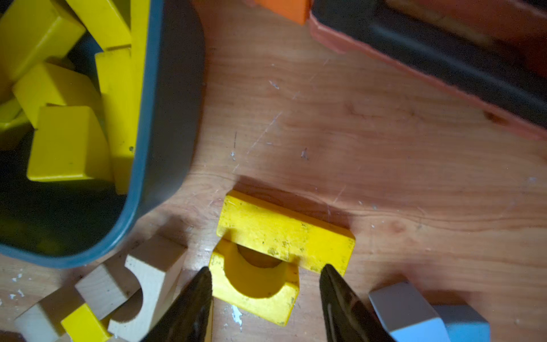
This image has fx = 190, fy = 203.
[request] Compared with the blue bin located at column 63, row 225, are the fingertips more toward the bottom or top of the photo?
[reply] The fingertips are closer to the bottom edge than the blue bin located at column 63, row 225.
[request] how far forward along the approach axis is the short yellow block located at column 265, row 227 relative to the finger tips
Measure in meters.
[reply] The short yellow block located at column 265, row 227 is 0.036 m ahead.
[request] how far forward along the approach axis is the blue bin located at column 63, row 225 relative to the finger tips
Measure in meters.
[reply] The blue bin located at column 63, row 225 is 0.021 m ahead.
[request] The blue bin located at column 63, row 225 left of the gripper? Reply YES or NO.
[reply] YES.
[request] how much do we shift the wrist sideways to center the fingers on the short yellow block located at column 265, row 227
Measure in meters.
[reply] It comes to 0.003 m to the left.
